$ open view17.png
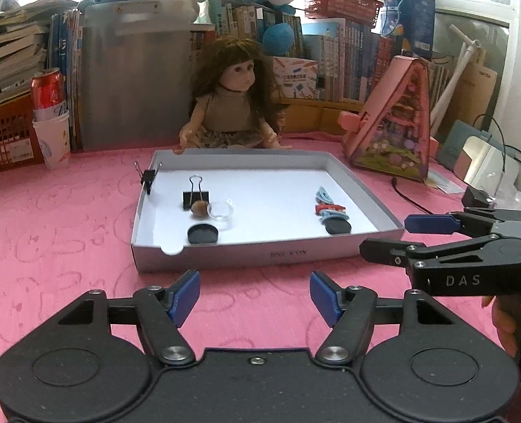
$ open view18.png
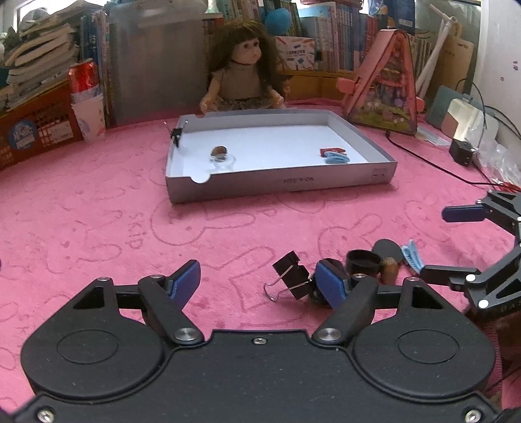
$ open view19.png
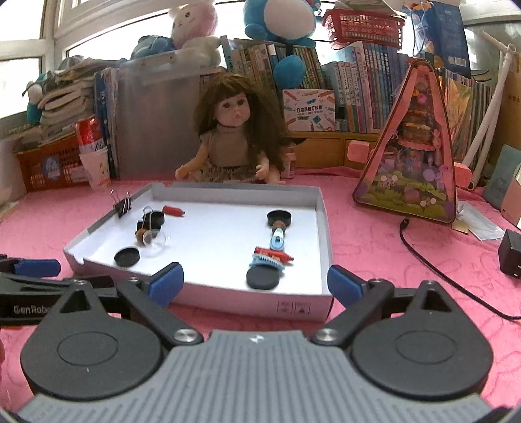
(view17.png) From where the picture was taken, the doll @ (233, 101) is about 47 centimetres away.
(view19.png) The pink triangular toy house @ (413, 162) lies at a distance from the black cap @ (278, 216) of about 23 centimetres.
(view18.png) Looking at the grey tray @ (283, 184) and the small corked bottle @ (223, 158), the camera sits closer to the grey tray.
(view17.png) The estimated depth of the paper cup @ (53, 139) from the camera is 36 centimetres.
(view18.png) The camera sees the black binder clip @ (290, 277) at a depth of 16 centimetres.
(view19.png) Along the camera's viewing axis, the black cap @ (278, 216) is 34 centimetres out.
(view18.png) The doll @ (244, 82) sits 48 centimetres from the camera.
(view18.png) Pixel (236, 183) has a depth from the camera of 26 centimetres.
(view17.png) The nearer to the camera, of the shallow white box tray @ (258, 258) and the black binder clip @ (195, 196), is the shallow white box tray.
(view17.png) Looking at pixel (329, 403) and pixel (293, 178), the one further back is pixel (293, 178).
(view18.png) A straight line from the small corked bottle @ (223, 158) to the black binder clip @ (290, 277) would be 23 centimetres long.
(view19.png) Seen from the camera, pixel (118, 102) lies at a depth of 50 centimetres.
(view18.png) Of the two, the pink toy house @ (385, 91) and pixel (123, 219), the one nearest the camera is pixel (123, 219).
